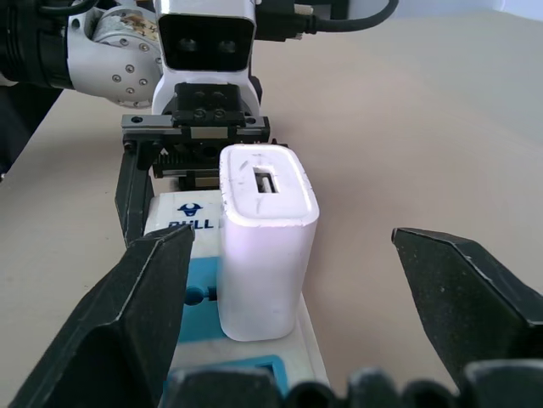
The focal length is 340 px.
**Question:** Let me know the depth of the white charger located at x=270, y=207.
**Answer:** 87 millimetres.

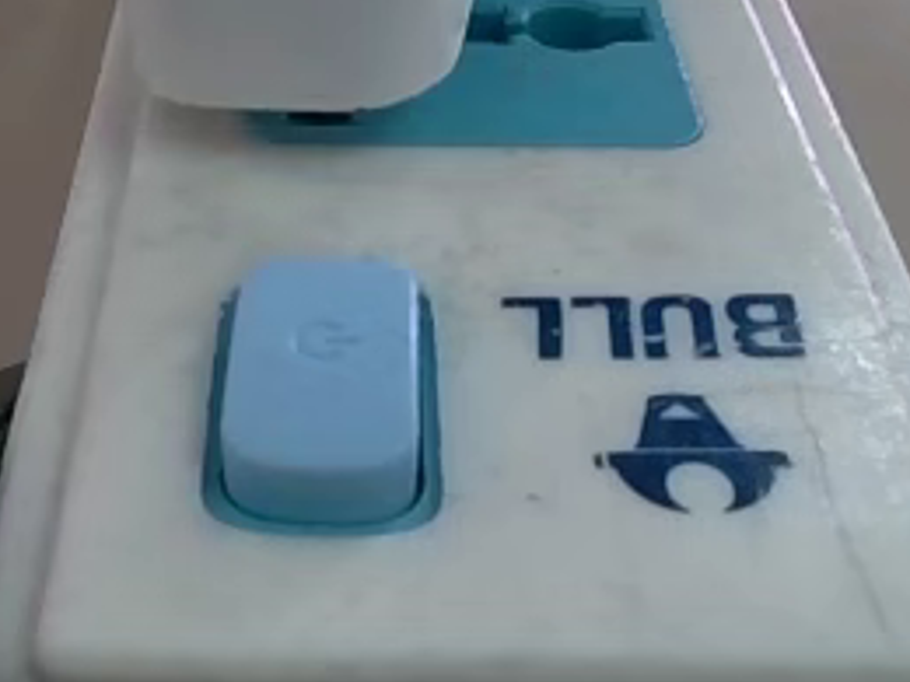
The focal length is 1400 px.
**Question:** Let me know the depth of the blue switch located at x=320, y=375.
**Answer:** 79 millimetres.

